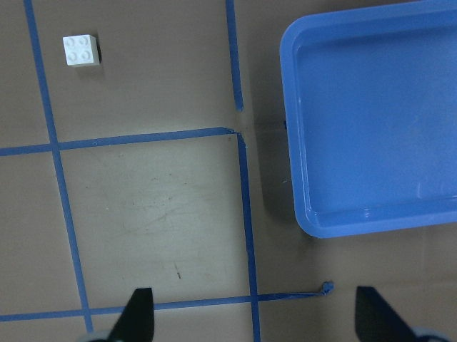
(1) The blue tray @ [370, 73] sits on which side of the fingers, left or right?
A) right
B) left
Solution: A
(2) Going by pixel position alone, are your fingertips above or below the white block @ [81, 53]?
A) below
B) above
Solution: A
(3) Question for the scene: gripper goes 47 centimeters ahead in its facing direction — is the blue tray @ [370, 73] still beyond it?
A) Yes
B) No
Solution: B
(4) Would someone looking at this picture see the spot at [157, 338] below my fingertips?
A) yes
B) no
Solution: A
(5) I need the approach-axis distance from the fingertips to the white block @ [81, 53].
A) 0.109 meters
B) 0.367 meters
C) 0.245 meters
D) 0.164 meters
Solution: C
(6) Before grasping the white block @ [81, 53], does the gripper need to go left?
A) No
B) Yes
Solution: B
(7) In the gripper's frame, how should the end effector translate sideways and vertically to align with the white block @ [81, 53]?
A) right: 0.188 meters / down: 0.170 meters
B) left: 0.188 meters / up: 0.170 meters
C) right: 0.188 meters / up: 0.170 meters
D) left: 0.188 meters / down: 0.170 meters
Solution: B
